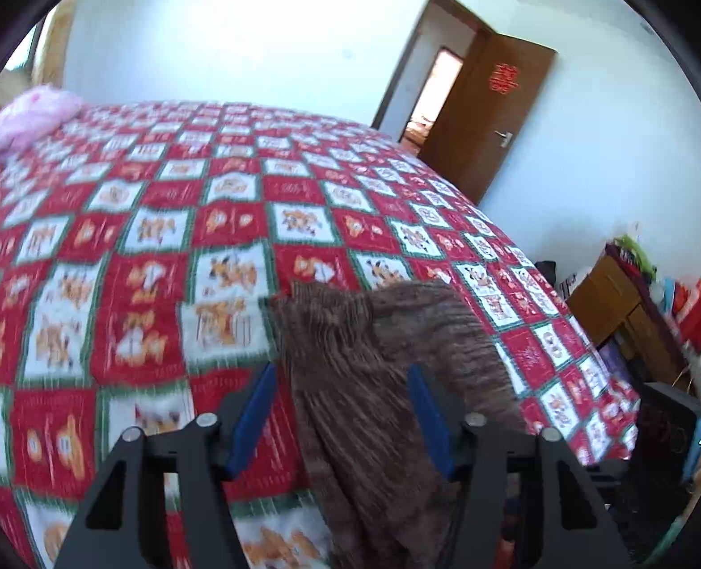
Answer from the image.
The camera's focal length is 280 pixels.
Tell me the distance from the viewpoint to the open brown door at (483, 122). In centimetres, please. Roughly is fine.
196 centimetres
Tell me the distance from the viewpoint to the brown knitted garment at (385, 366). In centimetres, please. Roughly is fine.
21 centimetres
Tell me the distance from the viewpoint to the spot at pixel (541, 299). In centimetres, please. Roughly is fine.
47 centimetres
Tell me the distance from the viewpoint to the spot at pixel (457, 428). In centimetres, please. Roughly is fine.
7 centimetres
